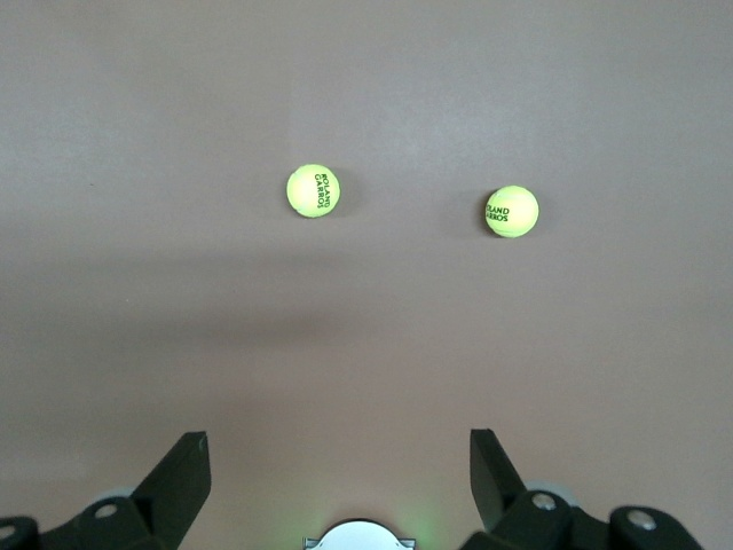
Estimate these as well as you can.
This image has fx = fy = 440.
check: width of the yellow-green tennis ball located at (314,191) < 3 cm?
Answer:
no
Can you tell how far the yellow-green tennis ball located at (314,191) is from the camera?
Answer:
56.6 cm
